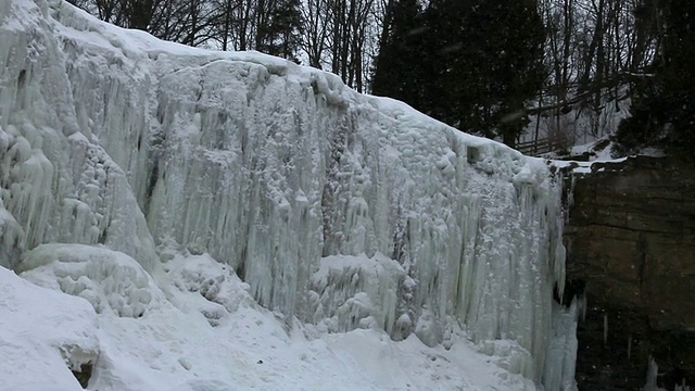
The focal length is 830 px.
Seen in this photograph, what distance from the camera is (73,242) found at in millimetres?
9117

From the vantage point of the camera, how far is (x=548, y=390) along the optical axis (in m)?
13.8

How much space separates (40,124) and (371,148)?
538cm

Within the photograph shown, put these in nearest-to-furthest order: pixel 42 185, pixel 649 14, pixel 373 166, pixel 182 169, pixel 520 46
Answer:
1. pixel 42 185
2. pixel 182 169
3. pixel 373 166
4. pixel 520 46
5. pixel 649 14

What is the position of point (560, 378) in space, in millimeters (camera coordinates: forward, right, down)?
(13945, 3572, 3063)

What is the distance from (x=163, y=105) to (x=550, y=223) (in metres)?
7.05

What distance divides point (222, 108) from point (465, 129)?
8.46 meters

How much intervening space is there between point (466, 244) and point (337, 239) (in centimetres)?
251

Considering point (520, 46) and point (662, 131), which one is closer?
point (662, 131)

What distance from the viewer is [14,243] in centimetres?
852

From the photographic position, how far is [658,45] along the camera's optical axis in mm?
19906

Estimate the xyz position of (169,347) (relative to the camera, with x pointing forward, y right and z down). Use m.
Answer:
(8.94, -1.90, 1.62)

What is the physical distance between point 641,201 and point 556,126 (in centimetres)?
874

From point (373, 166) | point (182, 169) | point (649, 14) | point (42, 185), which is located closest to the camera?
point (42, 185)

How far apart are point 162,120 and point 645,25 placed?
711 inches

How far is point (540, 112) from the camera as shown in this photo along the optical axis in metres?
23.5

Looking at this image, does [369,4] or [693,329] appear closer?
[693,329]

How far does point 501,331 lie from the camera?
1346cm

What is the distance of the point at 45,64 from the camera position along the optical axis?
929 centimetres

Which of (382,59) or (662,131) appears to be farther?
(382,59)

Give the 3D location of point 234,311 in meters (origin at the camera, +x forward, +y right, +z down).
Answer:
(10.37, -1.41, 1.44)

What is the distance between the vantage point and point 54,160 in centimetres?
912

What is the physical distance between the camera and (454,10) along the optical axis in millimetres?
20047
